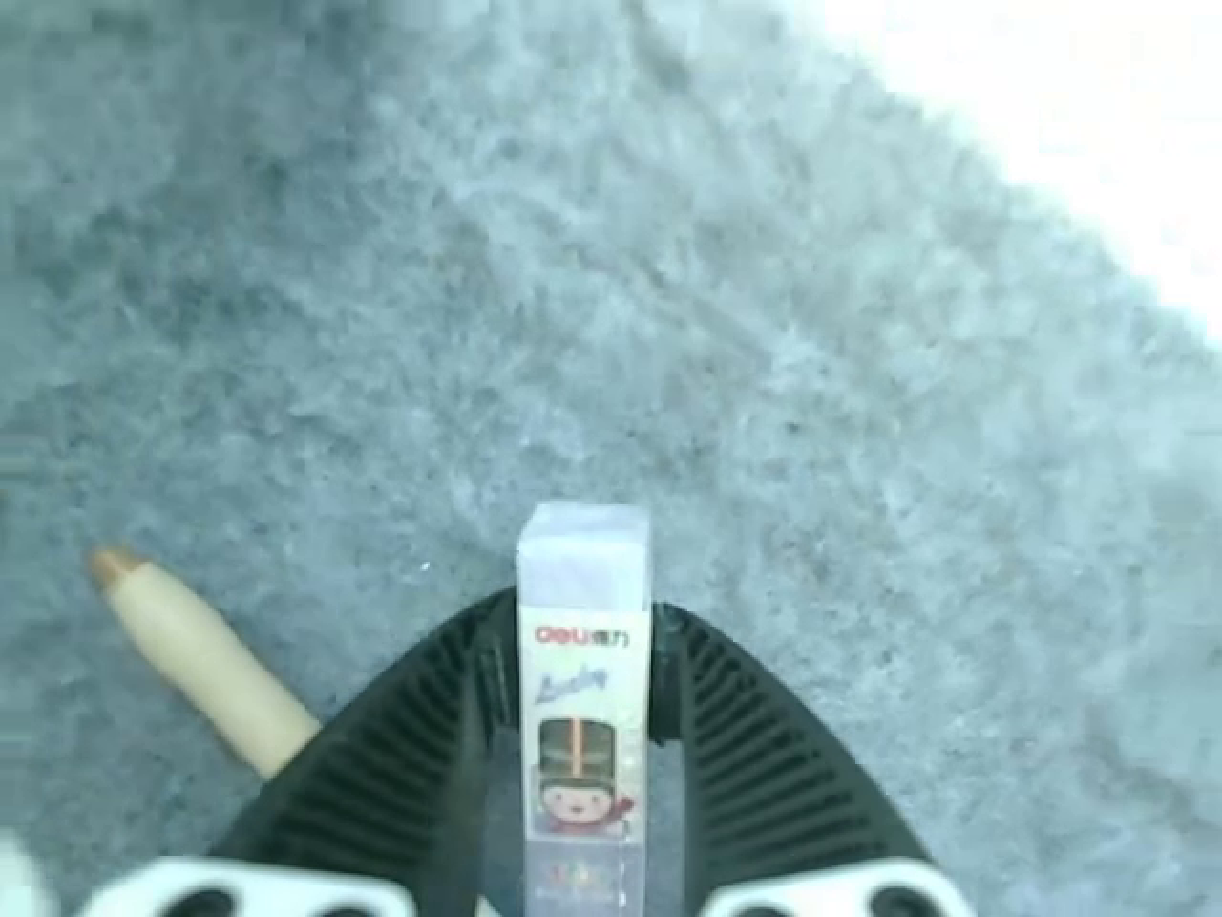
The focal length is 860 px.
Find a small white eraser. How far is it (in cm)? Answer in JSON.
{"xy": [583, 671], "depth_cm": 11.0}
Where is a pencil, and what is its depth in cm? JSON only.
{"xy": [201, 658], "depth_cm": 12.5}
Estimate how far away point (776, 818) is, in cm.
8.5
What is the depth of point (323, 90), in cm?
11.7
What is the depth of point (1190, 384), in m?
0.132
